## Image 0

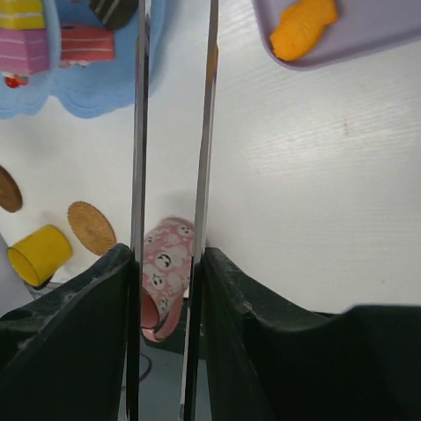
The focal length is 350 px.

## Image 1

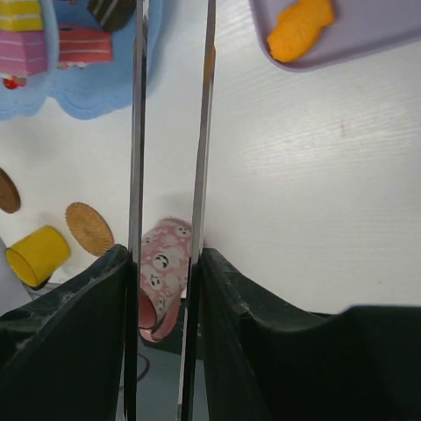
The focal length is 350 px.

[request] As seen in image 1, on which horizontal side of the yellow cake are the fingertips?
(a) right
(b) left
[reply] (a)
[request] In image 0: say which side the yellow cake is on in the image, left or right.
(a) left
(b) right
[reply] (a)
